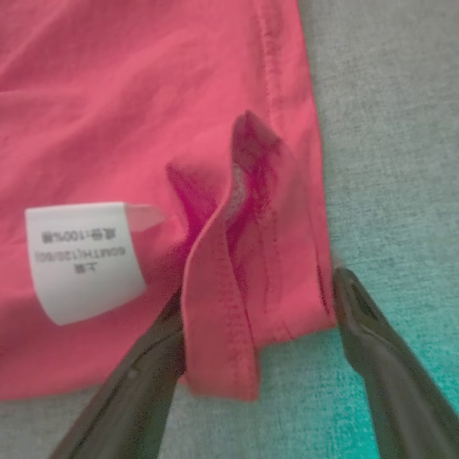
Operator: What does the label measure across?
Robot: 25 mm
Operator: Tell me the distance from the viewpoint to the label.
Robot: 78 mm
